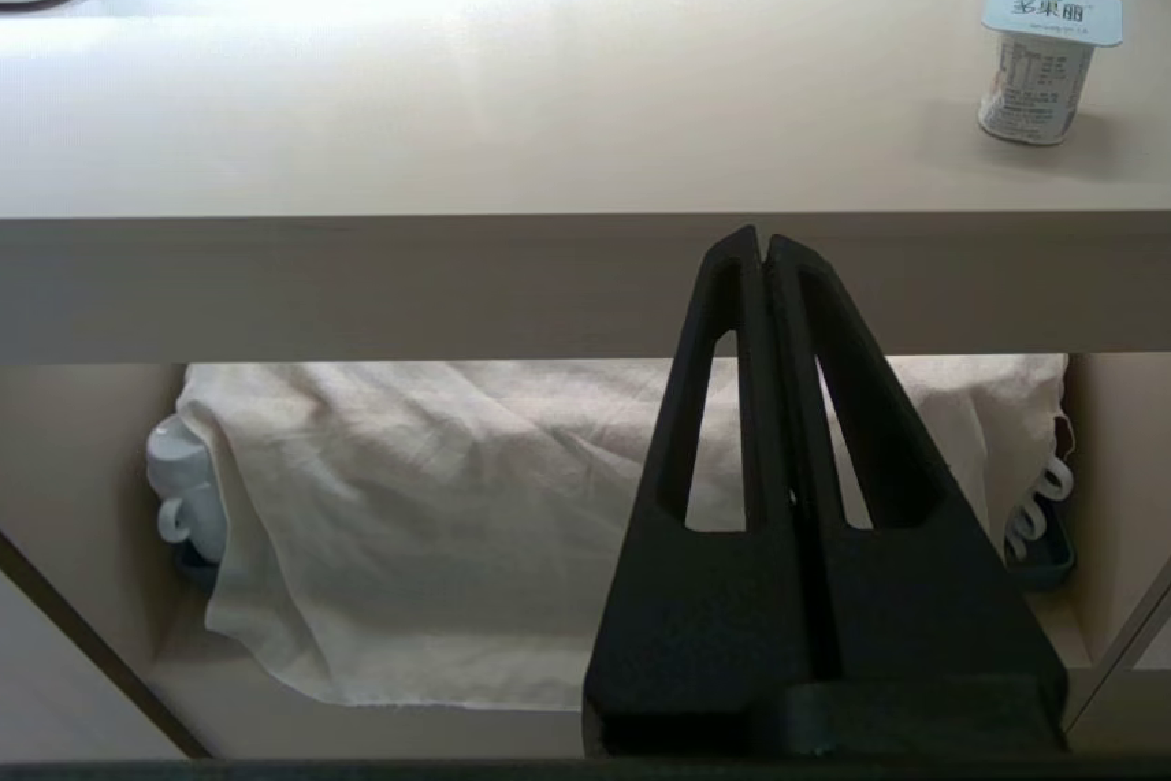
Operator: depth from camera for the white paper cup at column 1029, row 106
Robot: Around 430 millimeters.
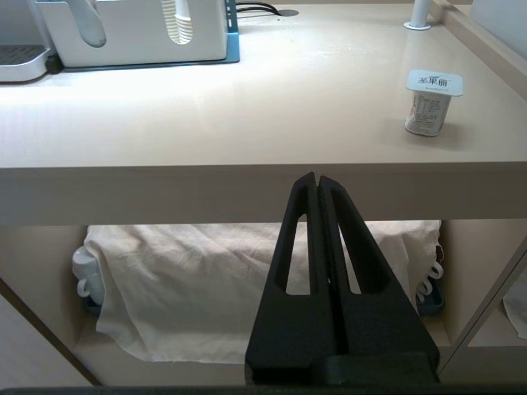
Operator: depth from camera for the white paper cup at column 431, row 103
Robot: Around 414 millimeters.
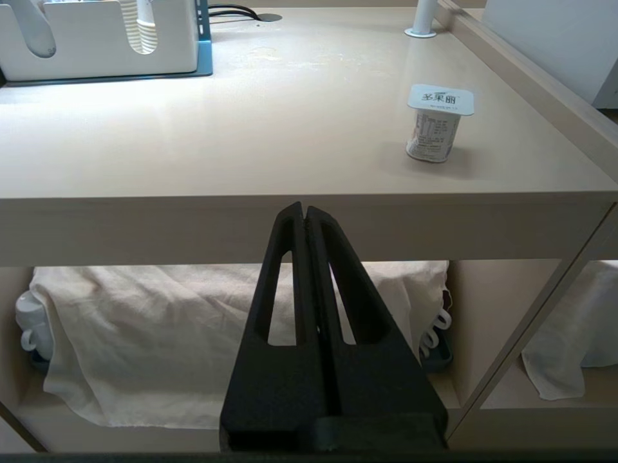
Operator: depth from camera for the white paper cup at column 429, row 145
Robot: Around 431 millimeters.
